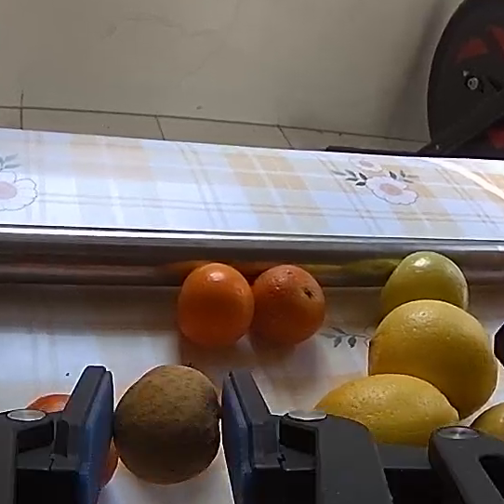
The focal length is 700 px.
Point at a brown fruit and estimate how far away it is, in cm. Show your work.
Location: (167, 435)
Edges: (167, 364), (167, 484)
Apparent span = 484 - 364 = 120 px
Real span ≈ 2.5 cm
Depth = focal length * real span / apparent span = 700 * 2.5 / 120 = 14.6 cm
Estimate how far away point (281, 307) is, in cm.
31.8
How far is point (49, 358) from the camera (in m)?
0.30
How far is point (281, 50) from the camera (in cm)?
152.2
